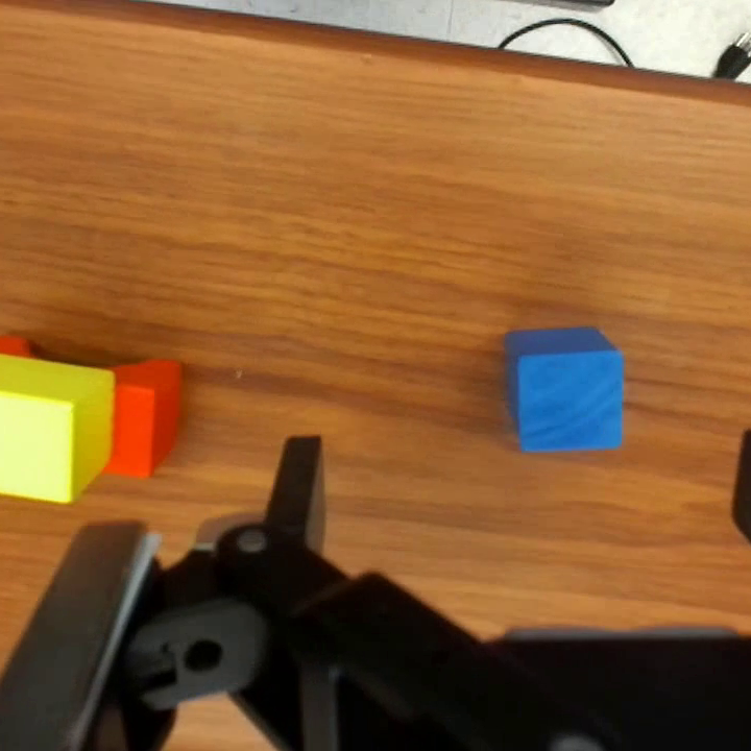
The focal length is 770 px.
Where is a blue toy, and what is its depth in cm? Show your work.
Location: (570, 400)
Opposite edges: (562, 329), (567, 452)
Size in pixels = sqrt((567 - 562)^2 + (452 - 329)^2) = 123 px
Real size: about 3.8 cm
Depth = focal length * real size / size in pixels = 770 * 3.8 / 123 = 23.8 cm
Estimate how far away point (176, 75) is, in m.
0.231
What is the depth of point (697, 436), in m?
0.260
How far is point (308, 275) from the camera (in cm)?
24.8
